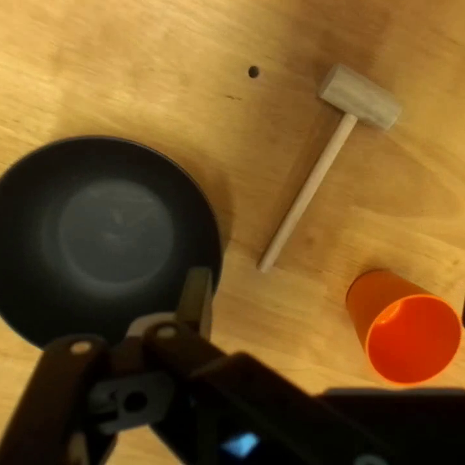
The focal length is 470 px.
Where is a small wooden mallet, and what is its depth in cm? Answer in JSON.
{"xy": [367, 102], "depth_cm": 37.0}
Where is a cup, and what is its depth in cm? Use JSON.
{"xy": [407, 321], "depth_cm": 42.4}
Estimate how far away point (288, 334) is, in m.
0.445
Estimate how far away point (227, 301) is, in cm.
43.0
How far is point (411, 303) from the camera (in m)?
0.419
